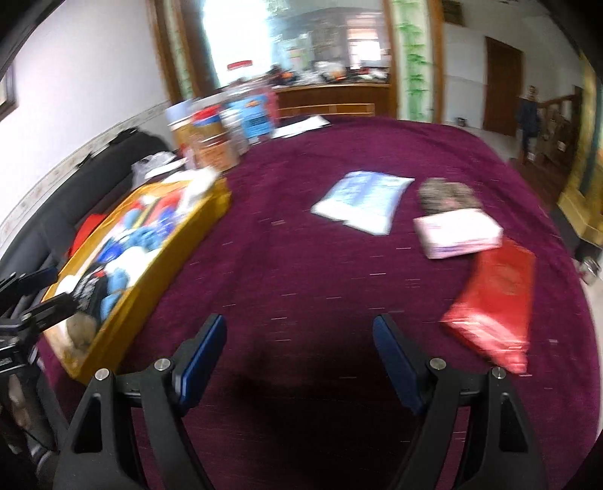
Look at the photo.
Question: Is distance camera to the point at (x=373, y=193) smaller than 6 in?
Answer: No.

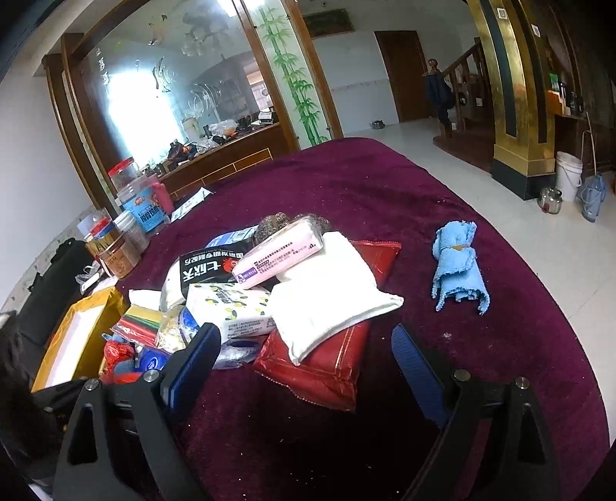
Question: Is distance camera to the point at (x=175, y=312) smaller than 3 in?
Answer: No.

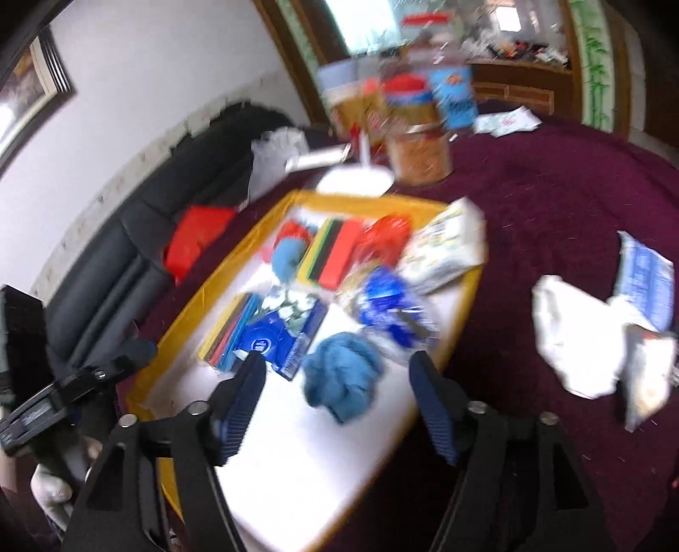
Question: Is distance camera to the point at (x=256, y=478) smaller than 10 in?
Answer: Yes.

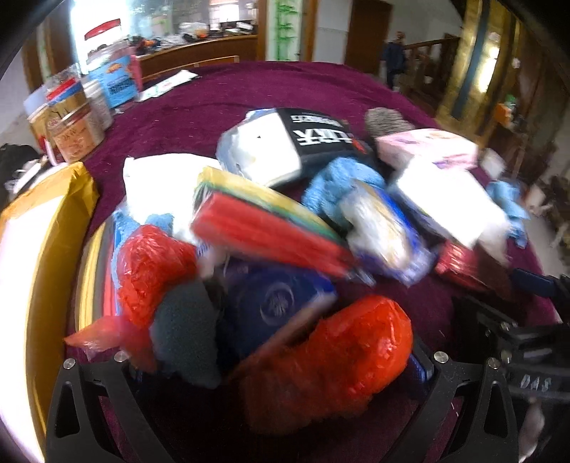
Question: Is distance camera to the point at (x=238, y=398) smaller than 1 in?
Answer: No.

